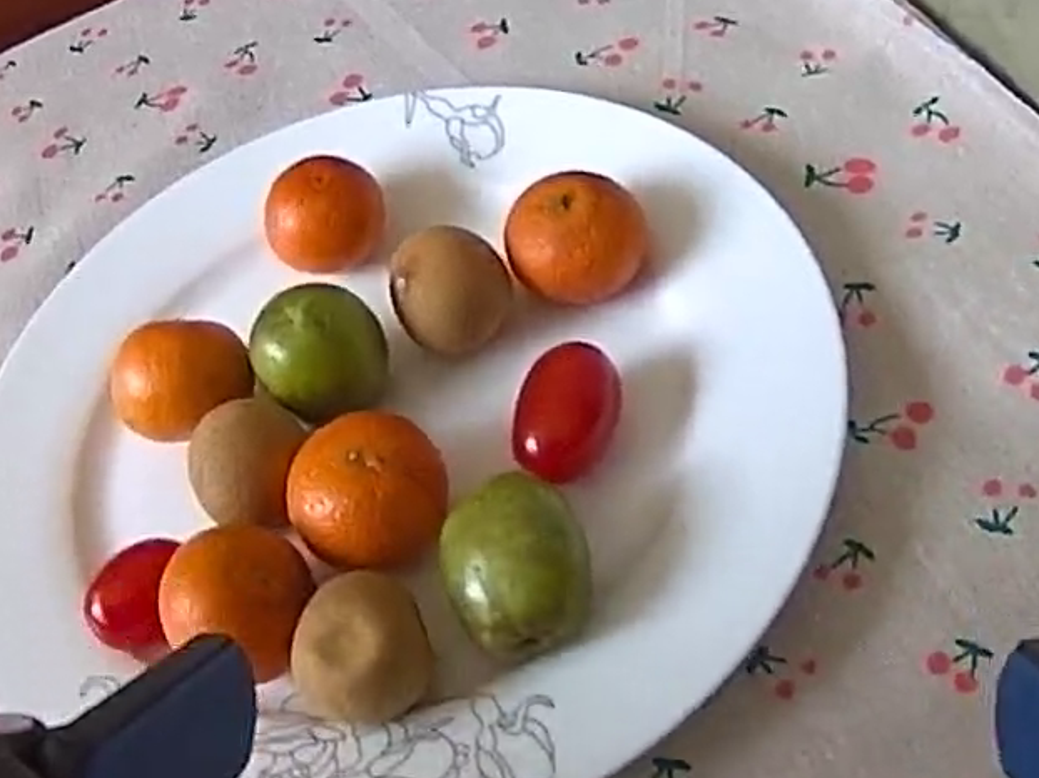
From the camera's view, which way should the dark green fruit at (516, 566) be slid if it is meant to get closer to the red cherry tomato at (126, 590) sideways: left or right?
Left.
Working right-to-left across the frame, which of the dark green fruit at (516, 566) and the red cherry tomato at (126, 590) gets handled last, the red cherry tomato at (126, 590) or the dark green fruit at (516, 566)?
The red cherry tomato.
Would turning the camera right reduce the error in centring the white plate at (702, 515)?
Yes.
